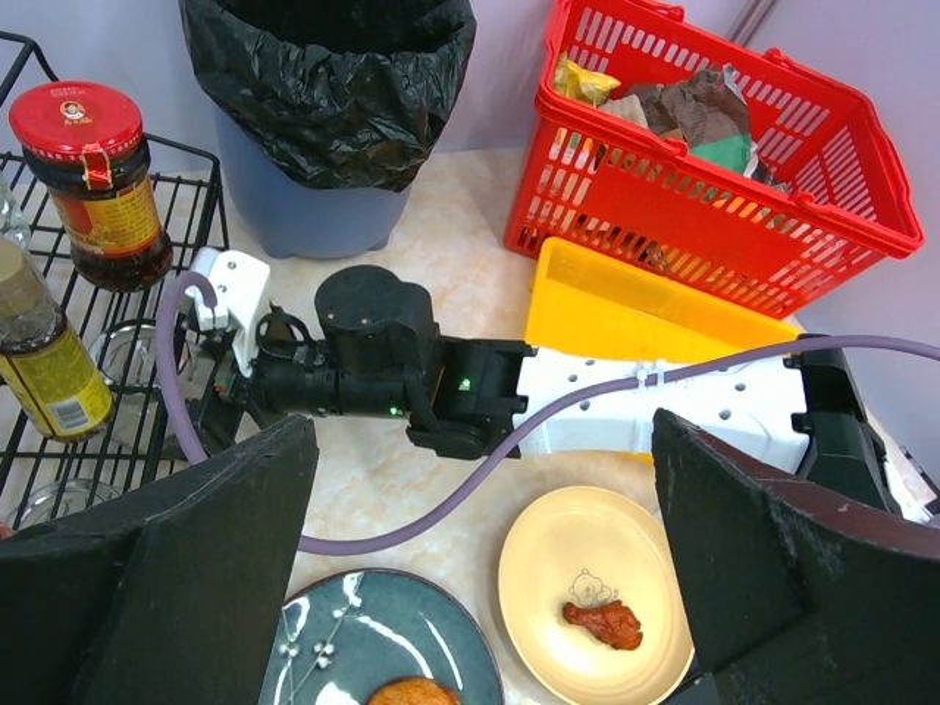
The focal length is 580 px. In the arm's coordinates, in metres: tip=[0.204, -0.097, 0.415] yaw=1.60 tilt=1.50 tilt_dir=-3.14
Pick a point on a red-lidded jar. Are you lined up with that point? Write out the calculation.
Red-lidded jar: pixel (77, 128)
Spot straight below the gripper: (353, 652)
Error right in the picture ≈ -0.210 m
Error up in the picture ≈ 0.222 m
Picture right, in the arm's axes = (cos(yaw), sin(yaw)) = (cos(1.60), sin(1.60)) = (-0.029, 1.000)
Picture up, in the arm's axes = (-sin(yaw), cos(yaw)) = (-1.000, -0.029)
Move = error right · picture right + error up · picture up = -0.210 · (-0.029, 1.000) + 0.222 · (-1.000, -0.029) = (-0.216, -0.216) m
Target = tip + move = (0.204, -0.097) + (-0.216, -0.216) = (-0.012, -0.313) m
Length of the move = √((-0.216)² + (-0.216)²) = 0.305 m
Lined up (within 0.02 m)? 0.305 ≥ 0.02, so no
